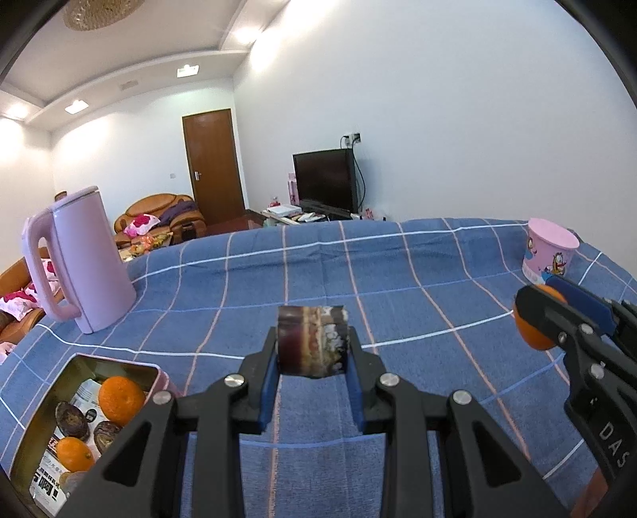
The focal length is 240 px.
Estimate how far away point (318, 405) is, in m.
0.168
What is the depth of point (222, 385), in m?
0.072
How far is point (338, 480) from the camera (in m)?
0.110
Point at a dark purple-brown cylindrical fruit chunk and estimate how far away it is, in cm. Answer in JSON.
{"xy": [313, 337], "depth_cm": 9.6}
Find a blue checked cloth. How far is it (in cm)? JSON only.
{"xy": [425, 292], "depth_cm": 28.6}
